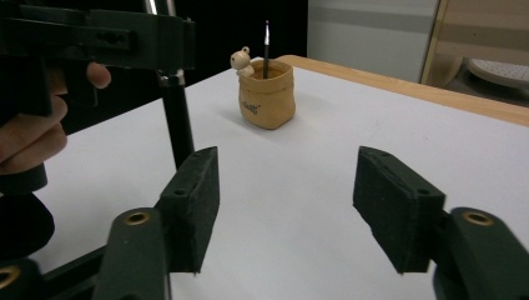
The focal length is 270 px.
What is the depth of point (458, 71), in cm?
173.4
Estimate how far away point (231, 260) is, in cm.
23.3
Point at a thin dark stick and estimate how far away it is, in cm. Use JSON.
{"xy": [266, 48], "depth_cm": 39.3}
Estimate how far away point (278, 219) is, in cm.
26.3
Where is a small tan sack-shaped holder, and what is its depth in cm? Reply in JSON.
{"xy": [266, 94], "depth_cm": 35.5}
